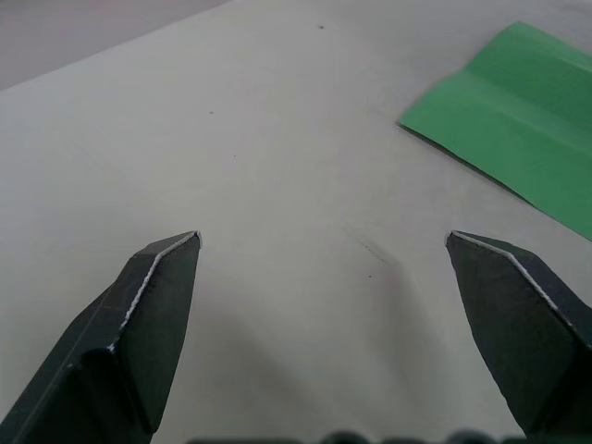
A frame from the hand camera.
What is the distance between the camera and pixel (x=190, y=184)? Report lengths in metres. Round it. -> 0.14 m
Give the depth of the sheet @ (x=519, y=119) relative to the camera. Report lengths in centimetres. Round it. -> 17 cm
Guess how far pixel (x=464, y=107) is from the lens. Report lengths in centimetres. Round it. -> 17 cm
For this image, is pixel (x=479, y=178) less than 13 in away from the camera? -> yep
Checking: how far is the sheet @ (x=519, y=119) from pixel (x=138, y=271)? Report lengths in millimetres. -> 178 mm
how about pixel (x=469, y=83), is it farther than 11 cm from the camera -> yep
